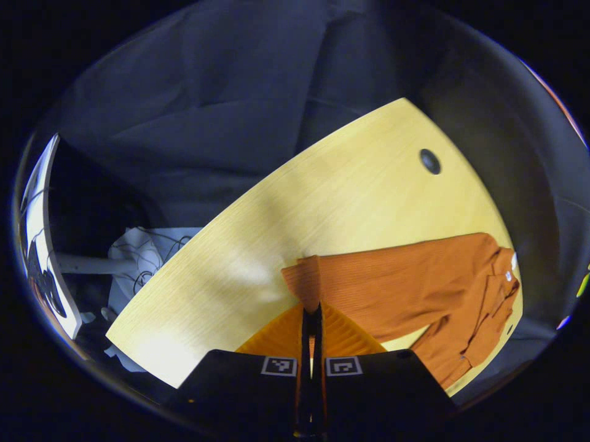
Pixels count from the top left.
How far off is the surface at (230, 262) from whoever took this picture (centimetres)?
~18.4 cm.
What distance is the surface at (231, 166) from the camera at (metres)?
~0.649 m.
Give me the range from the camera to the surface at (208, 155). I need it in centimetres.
~56.3 cm.
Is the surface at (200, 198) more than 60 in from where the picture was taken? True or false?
False.
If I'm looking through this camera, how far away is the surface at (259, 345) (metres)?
~0.085 m.
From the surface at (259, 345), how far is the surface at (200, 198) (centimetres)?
~86.2 cm.
